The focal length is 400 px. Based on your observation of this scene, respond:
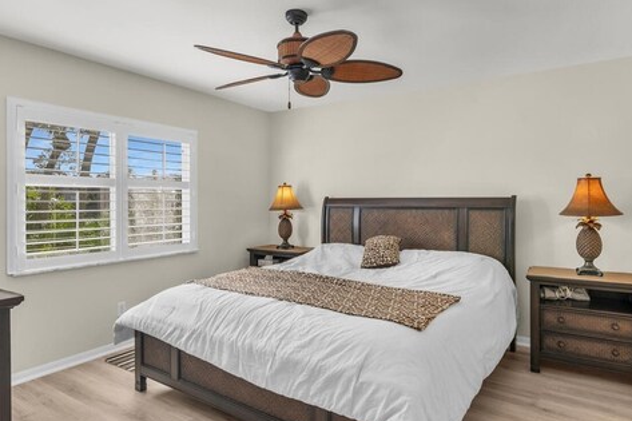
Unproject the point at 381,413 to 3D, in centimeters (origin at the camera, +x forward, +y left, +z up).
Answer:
(161, -27, -82)

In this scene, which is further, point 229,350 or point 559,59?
point 559,59

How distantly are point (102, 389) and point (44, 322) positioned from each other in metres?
0.75

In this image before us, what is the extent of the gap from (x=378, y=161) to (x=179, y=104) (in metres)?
2.11

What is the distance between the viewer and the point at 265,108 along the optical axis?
4953 millimetres

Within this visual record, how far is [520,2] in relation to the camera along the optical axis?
2249mm

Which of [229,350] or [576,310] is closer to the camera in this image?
[229,350]

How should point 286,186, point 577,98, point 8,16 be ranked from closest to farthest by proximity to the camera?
point 8,16 < point 577,98 < point 286,186

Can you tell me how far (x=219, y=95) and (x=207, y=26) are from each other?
1.75 meters

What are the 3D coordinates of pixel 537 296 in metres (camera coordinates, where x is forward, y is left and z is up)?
(2.94, -1.69, -0.65)

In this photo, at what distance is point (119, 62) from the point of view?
343cm

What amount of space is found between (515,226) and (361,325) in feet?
6.93

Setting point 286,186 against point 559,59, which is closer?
point 559,59

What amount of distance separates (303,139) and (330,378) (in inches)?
137

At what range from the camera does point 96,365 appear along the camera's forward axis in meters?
3.31

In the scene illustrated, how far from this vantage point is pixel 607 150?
3.07 meters

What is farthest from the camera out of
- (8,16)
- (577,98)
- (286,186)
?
(286,186)

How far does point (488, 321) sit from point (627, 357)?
44.2 inches

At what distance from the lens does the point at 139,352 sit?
2.80 m

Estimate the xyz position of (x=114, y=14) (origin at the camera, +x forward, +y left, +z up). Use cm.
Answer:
(257, 124, 122)

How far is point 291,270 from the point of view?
3.48 metres

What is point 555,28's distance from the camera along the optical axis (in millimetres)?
2567

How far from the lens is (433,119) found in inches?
154
